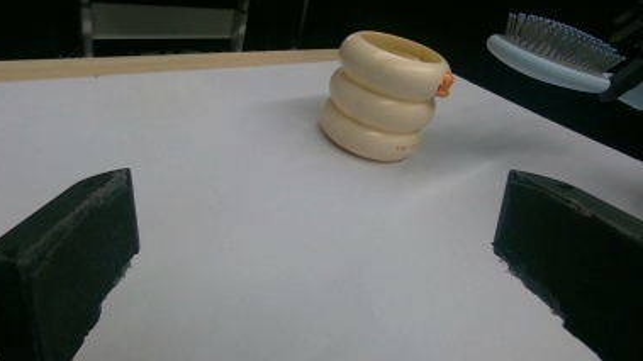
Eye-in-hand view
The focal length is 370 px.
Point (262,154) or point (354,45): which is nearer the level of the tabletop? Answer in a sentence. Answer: Of point (262,154) and point (354,45), point (262,154) is lower.
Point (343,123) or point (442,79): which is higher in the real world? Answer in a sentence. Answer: The one that's higher is point (442,79).
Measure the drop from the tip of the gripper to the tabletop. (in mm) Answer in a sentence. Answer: The tool tip's height over the tabletop is 112 mm.
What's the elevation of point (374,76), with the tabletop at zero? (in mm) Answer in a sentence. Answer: Relative to the tabletop, the height of point (374,76) is 81 mm.
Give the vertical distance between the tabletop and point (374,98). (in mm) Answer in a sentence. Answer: Relative to the tabletop, the height of point (374,98) is 62 mm.
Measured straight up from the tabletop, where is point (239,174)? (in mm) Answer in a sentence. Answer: Relative to the tabletop, the height of point (239,174) is 0 mm.
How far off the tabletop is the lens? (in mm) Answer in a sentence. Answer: The camera is 179 mm above the tabletop.
